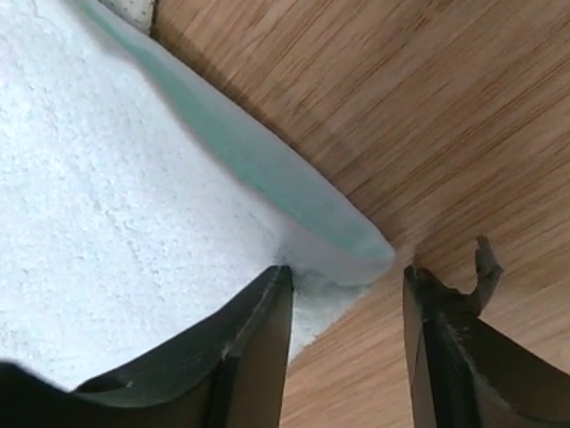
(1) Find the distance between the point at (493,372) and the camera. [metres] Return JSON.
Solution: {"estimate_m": 0.082}
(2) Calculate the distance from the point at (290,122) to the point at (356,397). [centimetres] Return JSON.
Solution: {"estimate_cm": 8.7}
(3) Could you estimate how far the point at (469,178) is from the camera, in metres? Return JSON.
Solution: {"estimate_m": 0.126}
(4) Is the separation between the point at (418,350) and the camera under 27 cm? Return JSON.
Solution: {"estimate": true}
